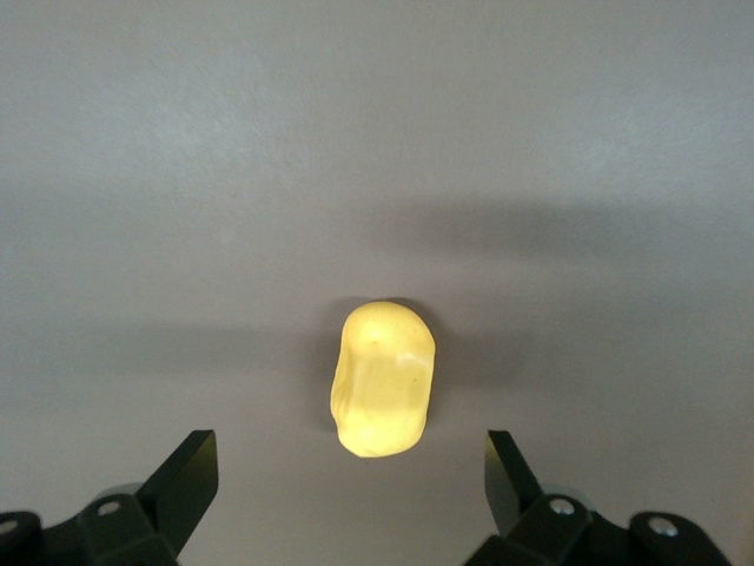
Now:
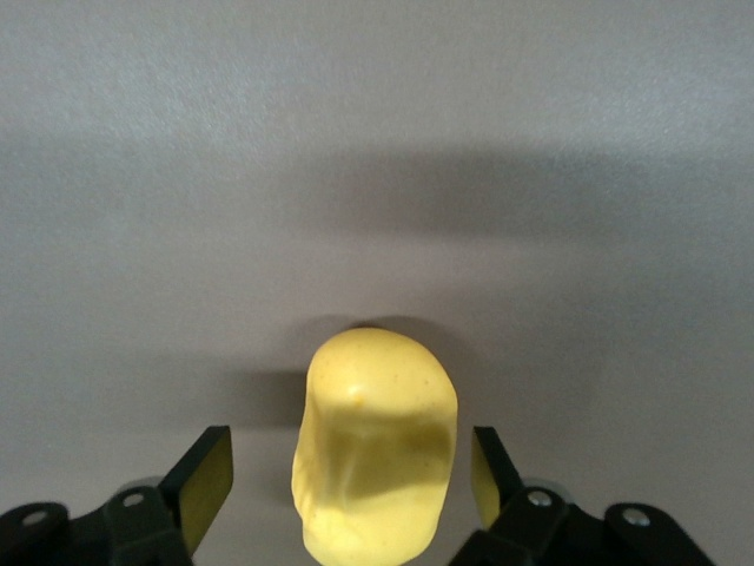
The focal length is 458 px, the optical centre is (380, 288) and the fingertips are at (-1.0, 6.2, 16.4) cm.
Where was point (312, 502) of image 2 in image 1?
[346, 405]
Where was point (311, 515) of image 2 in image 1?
[345, 413]
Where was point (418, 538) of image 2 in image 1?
[411, 428]
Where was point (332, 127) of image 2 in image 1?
[360, 181]
